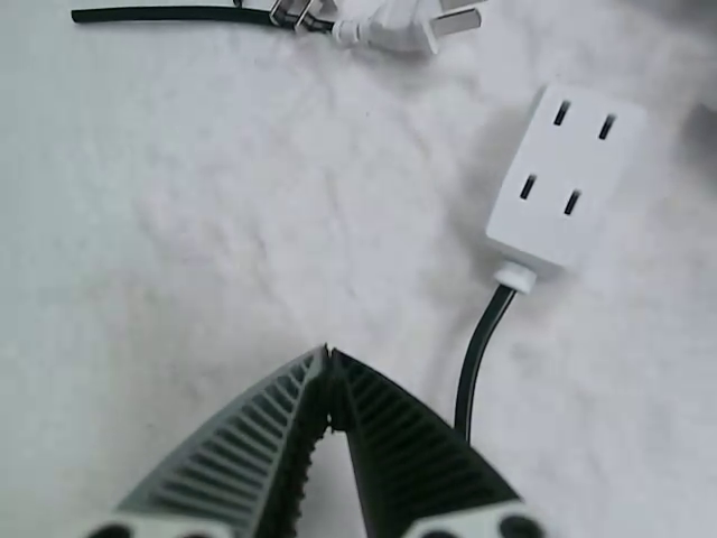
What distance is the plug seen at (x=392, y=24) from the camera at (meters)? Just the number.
0.148
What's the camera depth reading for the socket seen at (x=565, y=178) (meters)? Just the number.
0.125
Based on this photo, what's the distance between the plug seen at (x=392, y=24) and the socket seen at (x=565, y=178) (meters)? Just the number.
0.067
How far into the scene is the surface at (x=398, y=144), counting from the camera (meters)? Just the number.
0.156
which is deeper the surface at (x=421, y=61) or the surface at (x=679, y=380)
surface at (x=421, y=61)
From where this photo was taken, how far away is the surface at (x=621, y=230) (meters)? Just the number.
0.135
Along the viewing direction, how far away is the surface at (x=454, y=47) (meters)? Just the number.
0.154
